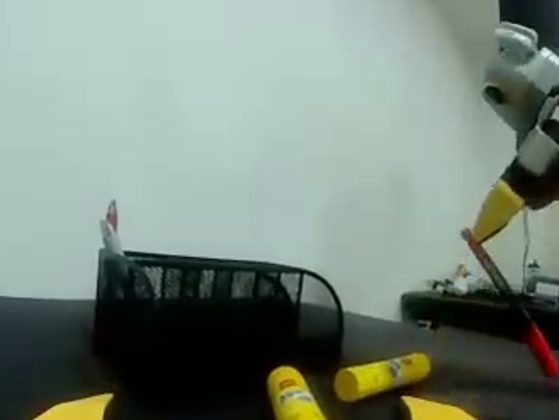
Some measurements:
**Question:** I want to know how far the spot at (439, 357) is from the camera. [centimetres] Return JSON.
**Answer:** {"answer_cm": 41.5}

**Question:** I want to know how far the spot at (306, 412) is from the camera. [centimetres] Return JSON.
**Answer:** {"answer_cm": 18.7}

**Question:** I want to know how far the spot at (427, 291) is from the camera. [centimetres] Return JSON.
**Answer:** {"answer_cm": 141.0}

